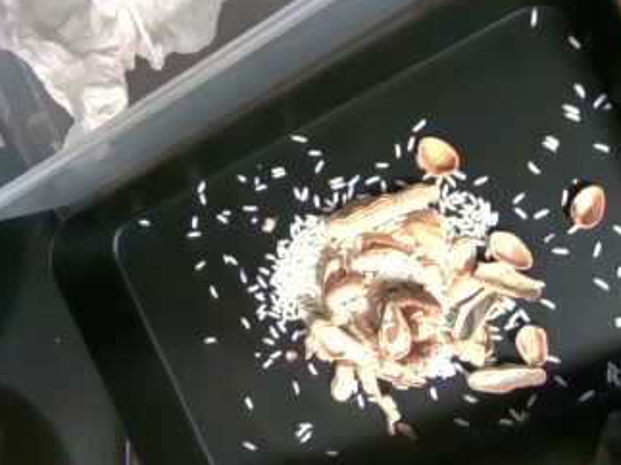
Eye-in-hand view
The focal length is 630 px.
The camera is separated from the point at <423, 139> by 0.287 metres.
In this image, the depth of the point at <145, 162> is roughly 0.296 metres.
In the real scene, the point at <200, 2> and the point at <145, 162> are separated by 0.080 metres, point to point.
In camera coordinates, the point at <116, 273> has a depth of 0.338 metres.
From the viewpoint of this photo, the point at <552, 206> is 0.275 metres away.
